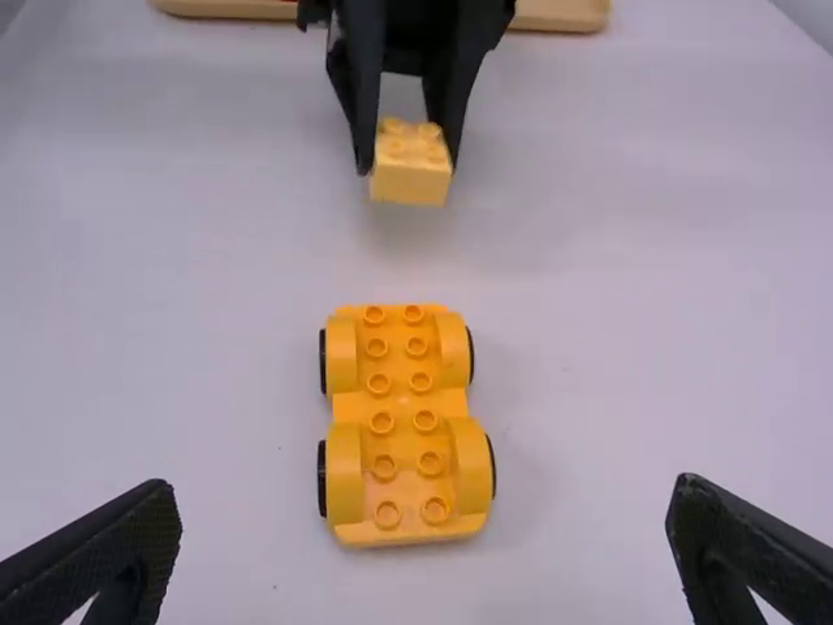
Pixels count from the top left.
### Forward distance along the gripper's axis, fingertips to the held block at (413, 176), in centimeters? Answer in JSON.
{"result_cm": 14.4}

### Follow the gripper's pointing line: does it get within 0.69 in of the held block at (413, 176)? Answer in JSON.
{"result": false}

